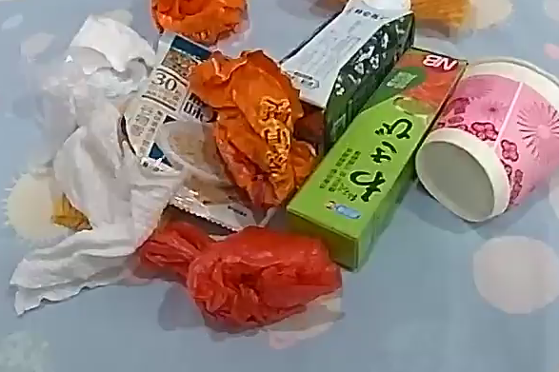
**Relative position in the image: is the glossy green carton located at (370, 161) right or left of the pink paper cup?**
Left

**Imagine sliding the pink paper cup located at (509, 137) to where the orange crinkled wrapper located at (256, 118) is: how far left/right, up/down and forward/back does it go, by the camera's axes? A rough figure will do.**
Left 5 inches; up 0 inches; forward 1 inch

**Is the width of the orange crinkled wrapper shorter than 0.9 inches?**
No

